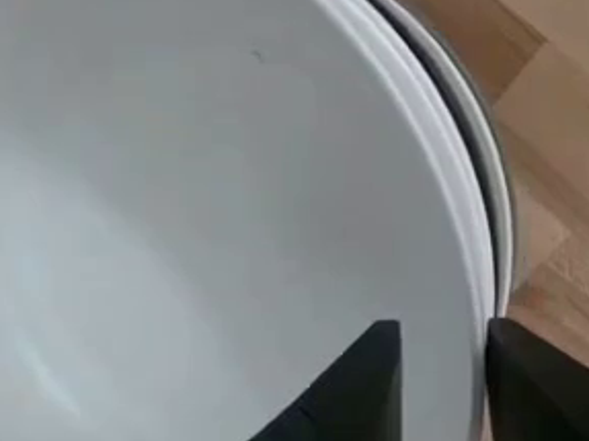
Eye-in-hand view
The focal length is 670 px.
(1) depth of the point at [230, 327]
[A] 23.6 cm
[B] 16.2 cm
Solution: [B]
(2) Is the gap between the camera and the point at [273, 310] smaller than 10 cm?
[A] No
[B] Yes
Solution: [A]
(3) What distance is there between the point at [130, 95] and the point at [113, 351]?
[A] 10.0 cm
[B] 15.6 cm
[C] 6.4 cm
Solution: [C]
